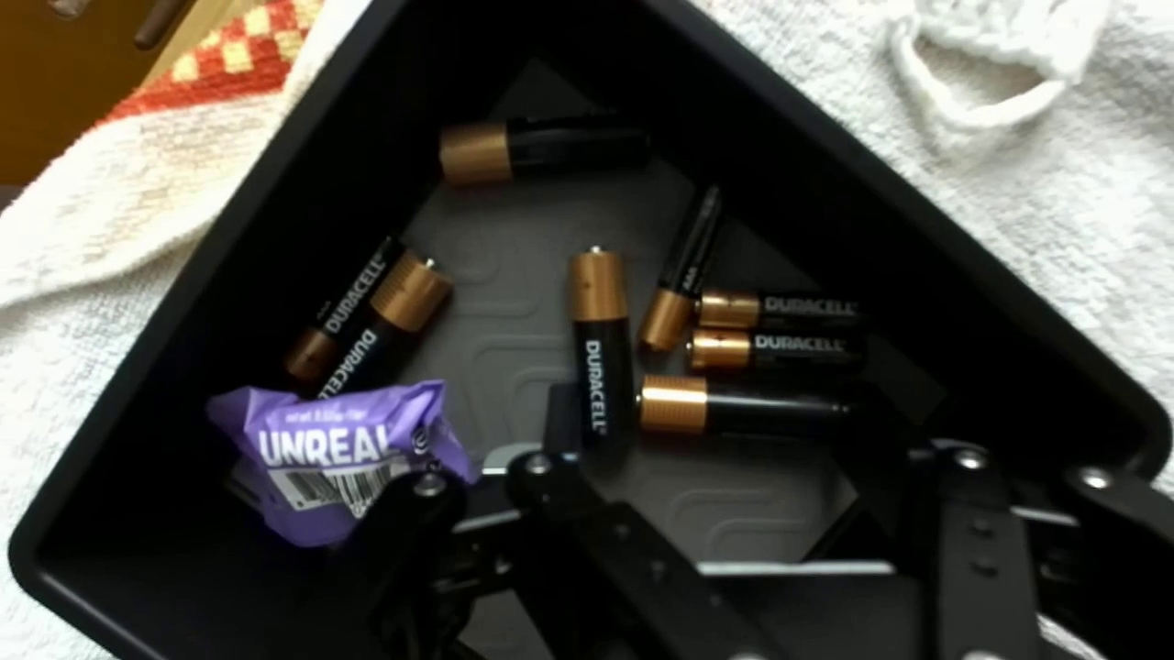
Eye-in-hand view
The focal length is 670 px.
From the camera's view, to catch the purple wrapper @ (x=327, y=447) before it topples sideways into the upright-looking battery @ (x=597, y=267), put the support on its left or right side?

right

In a mirror-image copy of this photo, is the upright-looking battery @ (x=597, y=267) to the right or left of the purple wrapper @ (x=327, y=447)?

left

